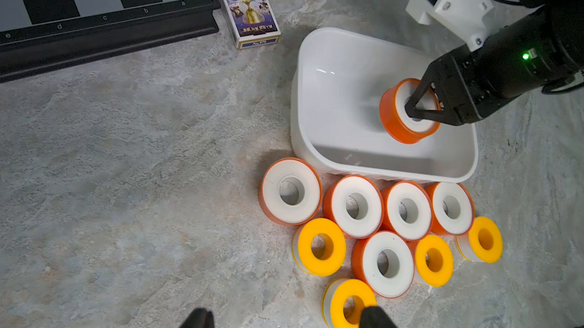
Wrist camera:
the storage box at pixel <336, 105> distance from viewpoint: 378 millimeters
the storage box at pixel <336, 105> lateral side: right
